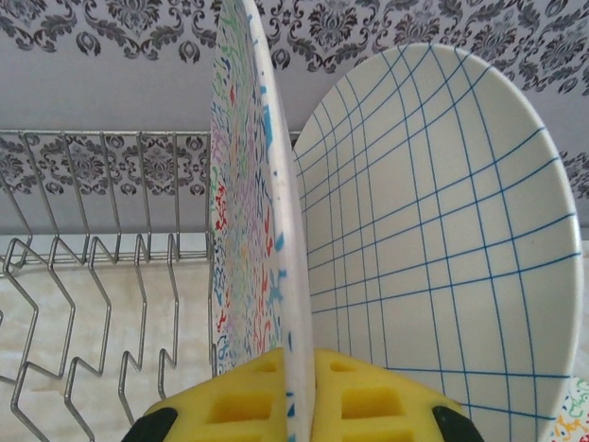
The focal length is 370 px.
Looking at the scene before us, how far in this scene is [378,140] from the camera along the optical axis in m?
0.219

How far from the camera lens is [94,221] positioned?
0.348m

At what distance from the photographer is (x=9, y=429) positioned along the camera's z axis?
0.250m

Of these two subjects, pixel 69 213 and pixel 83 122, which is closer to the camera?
pixel 83 122

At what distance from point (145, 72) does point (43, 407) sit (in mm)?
245

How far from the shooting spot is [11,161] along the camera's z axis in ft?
0.949

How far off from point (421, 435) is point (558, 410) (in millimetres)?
92

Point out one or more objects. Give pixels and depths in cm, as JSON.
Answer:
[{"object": "pale checked plate", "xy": [437, 233], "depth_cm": 17.2}]

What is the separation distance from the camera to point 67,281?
1.039 feet

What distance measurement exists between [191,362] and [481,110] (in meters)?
0.266

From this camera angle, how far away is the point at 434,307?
6.67 inches

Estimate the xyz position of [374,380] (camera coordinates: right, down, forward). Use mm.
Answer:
(16, 31, 72)

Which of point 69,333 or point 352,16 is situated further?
point 69,333

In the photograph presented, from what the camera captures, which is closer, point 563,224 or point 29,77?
point 563,224

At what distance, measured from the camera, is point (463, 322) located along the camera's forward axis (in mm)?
154

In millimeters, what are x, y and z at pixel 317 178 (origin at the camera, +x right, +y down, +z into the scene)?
(17, -32, 278)

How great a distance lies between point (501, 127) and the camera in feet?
0.474

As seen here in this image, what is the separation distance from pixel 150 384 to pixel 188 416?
0.255 meters
